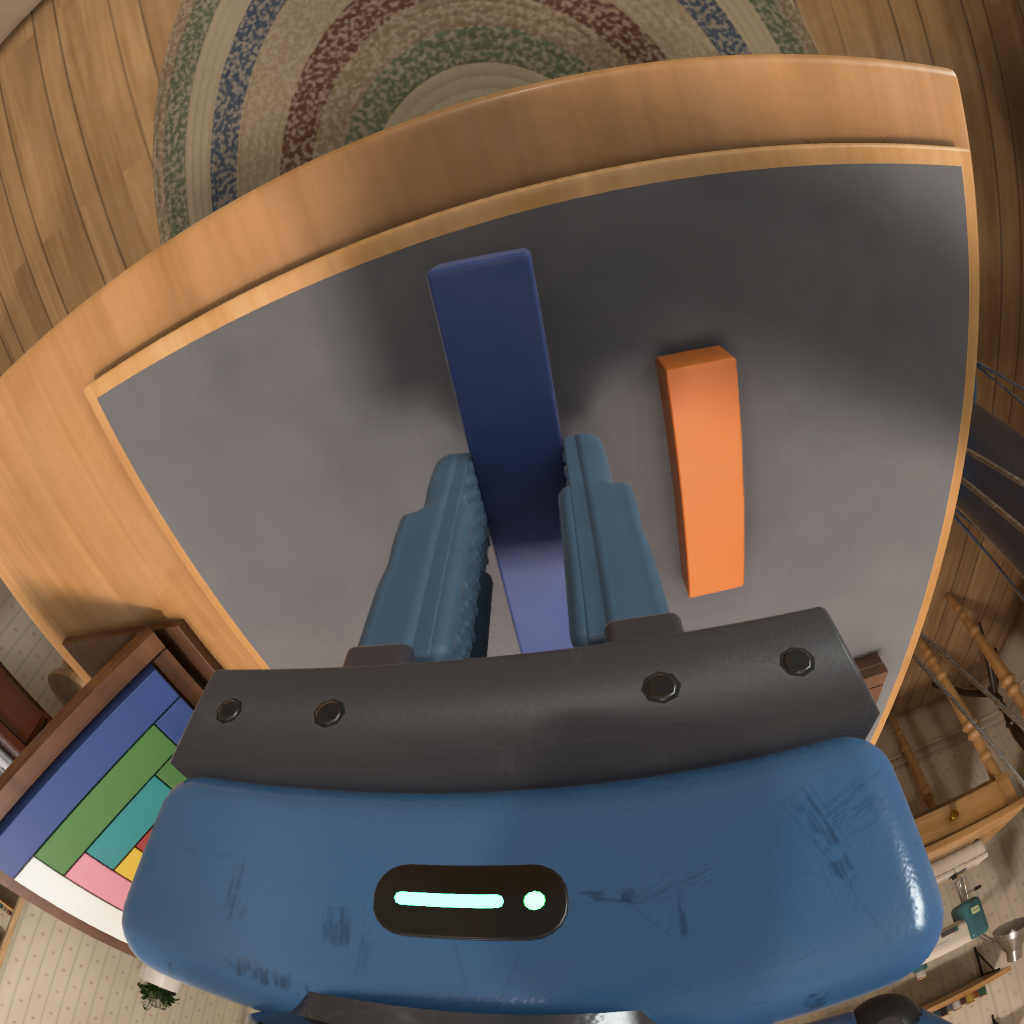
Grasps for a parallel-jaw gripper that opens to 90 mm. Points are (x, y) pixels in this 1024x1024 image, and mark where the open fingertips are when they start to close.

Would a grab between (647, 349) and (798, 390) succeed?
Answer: No

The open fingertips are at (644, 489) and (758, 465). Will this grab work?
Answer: Yes

